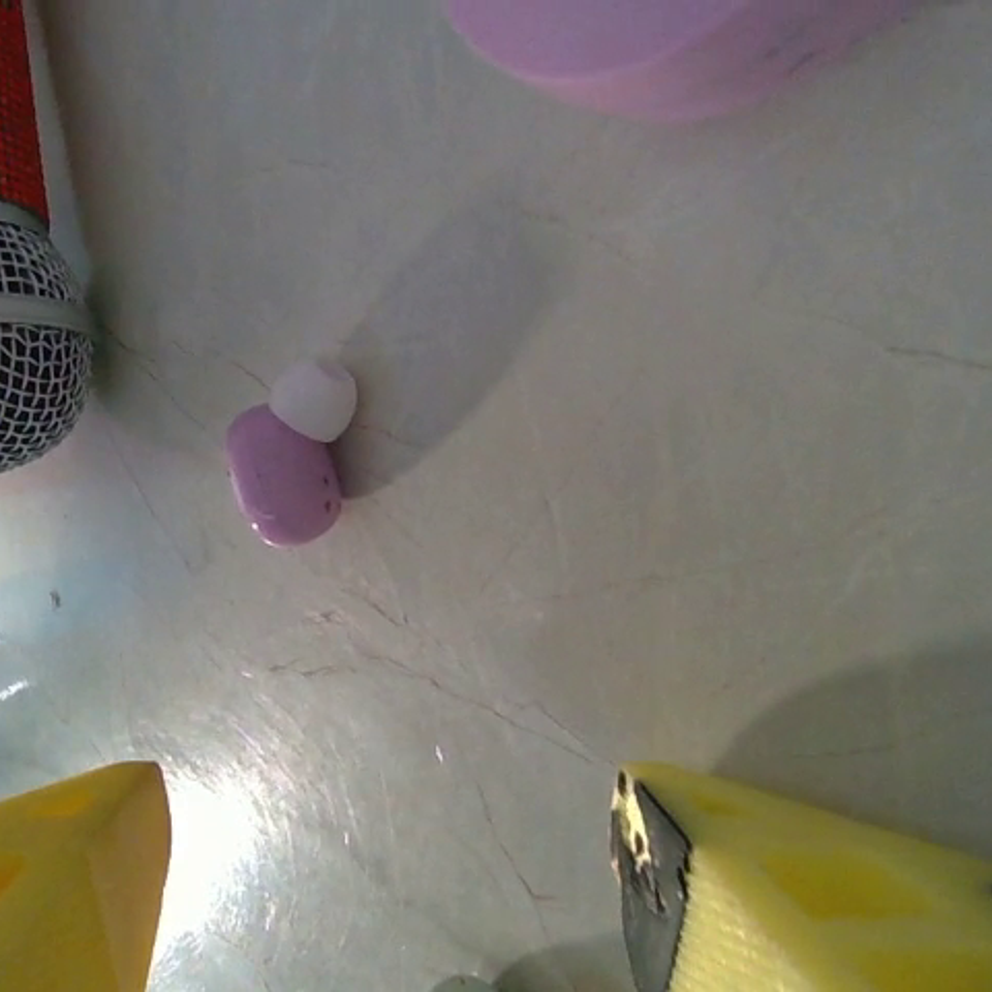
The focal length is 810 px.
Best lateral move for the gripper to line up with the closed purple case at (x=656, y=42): right.
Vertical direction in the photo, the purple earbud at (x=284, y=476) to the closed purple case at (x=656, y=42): up.
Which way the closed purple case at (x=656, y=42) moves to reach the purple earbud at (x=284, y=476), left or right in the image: left.
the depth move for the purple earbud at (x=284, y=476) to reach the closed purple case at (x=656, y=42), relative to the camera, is closer
